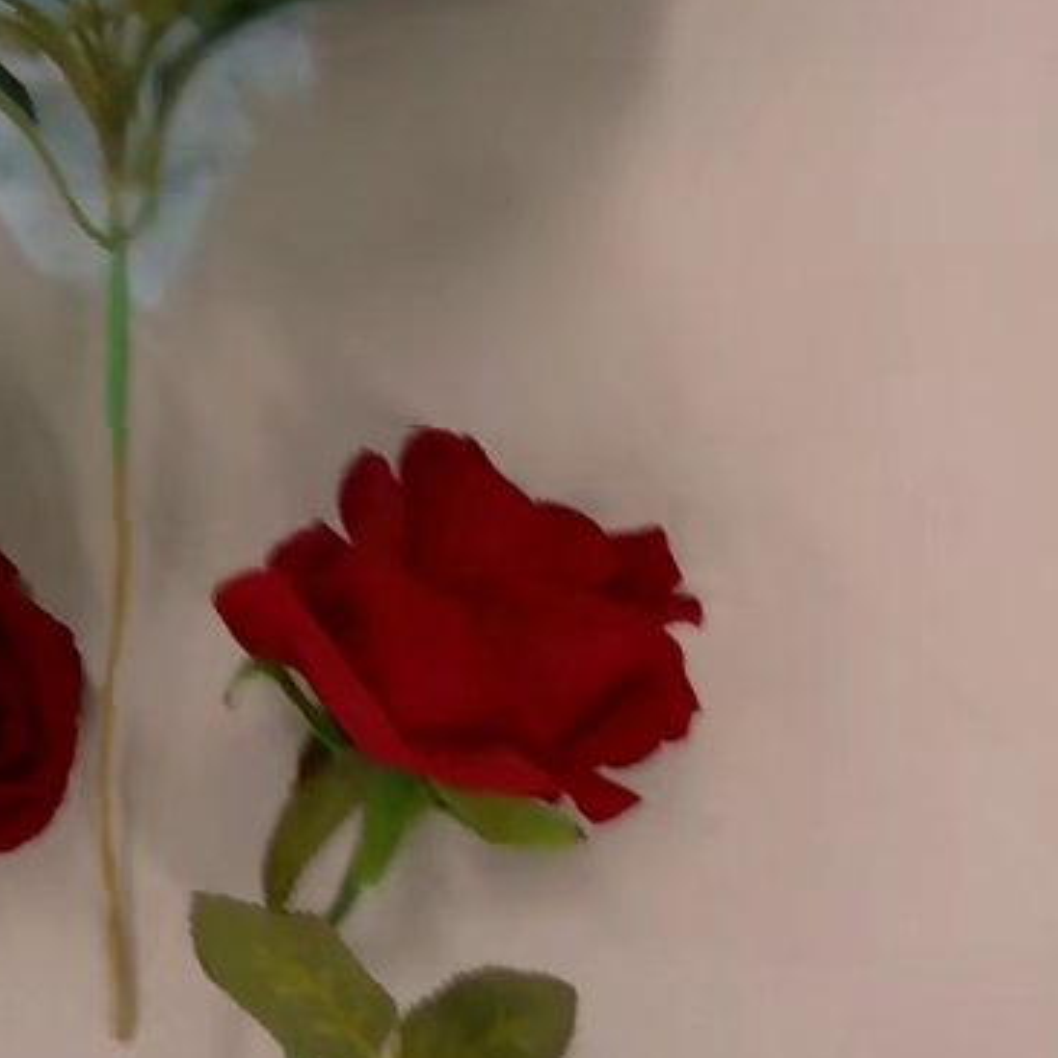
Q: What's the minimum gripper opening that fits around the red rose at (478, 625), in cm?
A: Around 6 centimeters
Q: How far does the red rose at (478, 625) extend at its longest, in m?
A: Around 0.08 meters
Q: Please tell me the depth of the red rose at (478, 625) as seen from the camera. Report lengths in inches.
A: Around 8 inches
